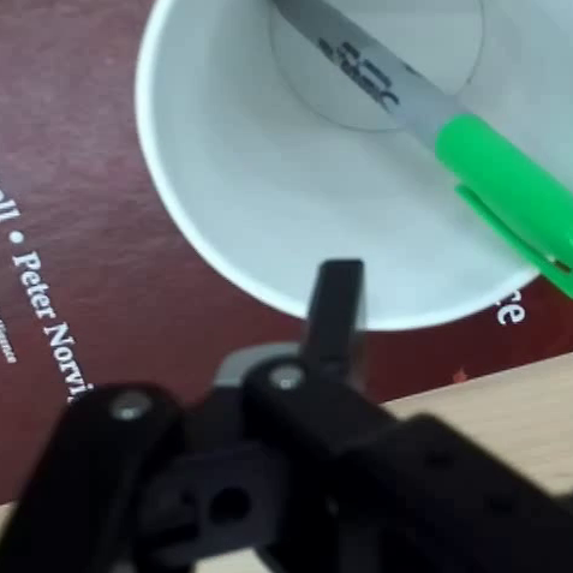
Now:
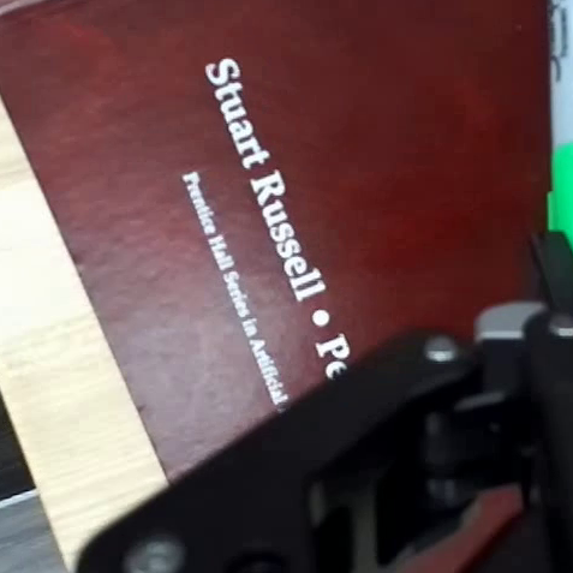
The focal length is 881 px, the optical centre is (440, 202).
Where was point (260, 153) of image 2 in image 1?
out of view
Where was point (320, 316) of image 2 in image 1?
[16, 236]
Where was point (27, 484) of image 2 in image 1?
out of view
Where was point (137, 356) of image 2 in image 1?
out of view
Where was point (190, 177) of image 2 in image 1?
out of view
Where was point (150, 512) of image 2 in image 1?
on the gripper
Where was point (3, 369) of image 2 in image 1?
out of view
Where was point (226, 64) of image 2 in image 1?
out of view
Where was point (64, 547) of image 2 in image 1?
out of view
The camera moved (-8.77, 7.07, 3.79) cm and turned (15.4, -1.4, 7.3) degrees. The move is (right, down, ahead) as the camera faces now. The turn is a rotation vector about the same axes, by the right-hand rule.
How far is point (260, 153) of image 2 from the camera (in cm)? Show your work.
In image 1: out of view, so can't triangulate
Depth by eye ≈ 22.1 cm
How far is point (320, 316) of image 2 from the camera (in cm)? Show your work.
In image 1: (16, 236)
Lens distortion: small
Without the rotation = (16, 236) rotated by (-15.4, 1.4, -7.3) degrees = (43, 535)
Disparity in x = 43 - 320 = -277 px
Pixels from centre = 43 - 440 = -397 px
Depth = (focal length × move right - pixels from centre × move ahead) / disparity = (881 × (-8.77) - (-397) × 3.79) / (-277) = (-7726.37 - (-1504.63)) / (-277) = -6221.74 / (-277) = 22.5 cm
